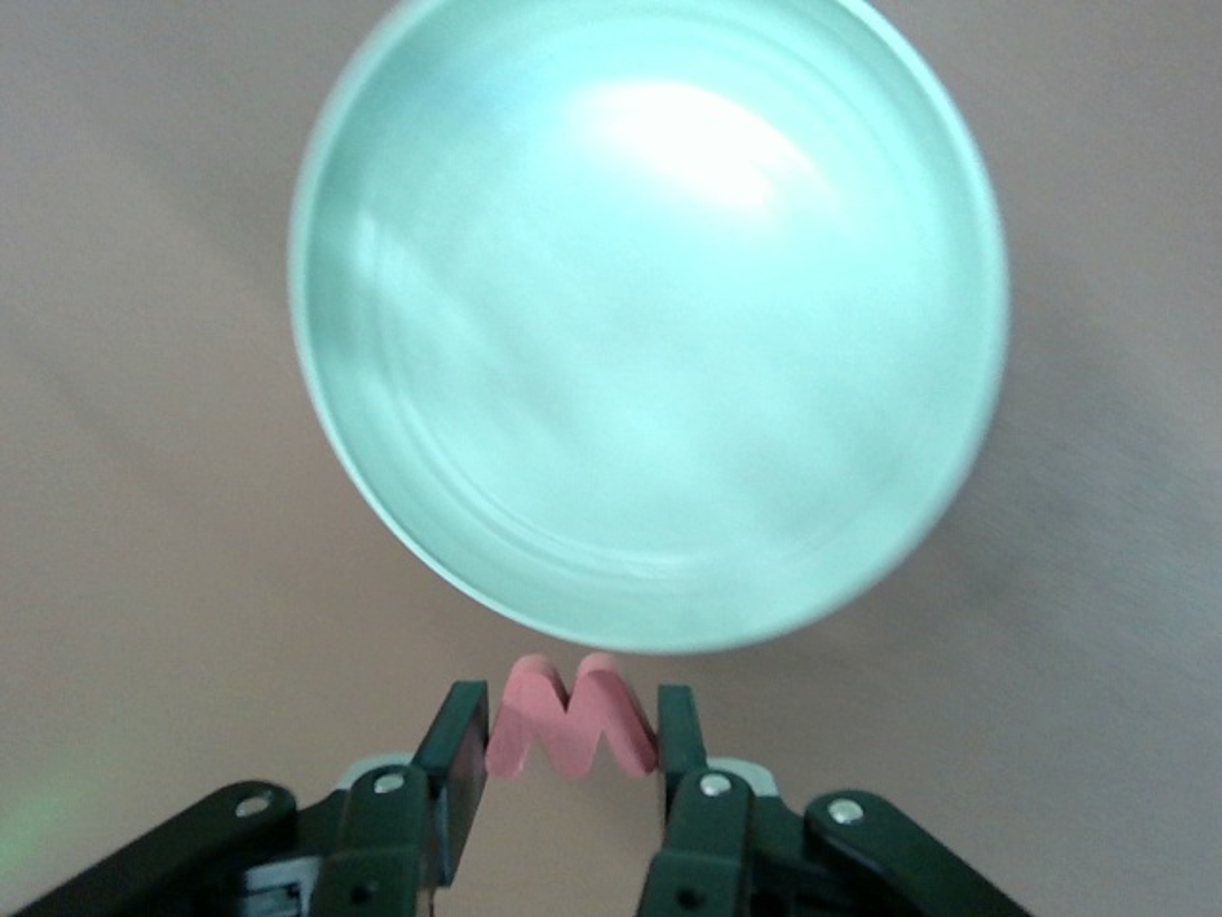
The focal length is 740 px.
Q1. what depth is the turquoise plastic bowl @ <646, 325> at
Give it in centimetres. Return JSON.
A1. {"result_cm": 22.5}

